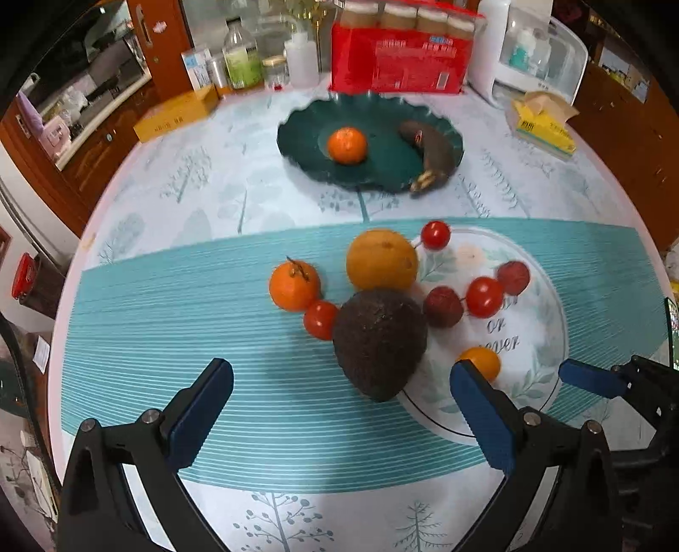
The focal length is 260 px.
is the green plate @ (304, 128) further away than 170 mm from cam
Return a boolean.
True
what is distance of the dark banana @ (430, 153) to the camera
227 mm.
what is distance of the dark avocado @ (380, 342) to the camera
143 mm.
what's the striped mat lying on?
the table with the tree-print cover
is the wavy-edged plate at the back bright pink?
no, it's dark green
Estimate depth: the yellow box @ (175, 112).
361 mm.
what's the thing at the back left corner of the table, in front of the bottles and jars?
a yellow box
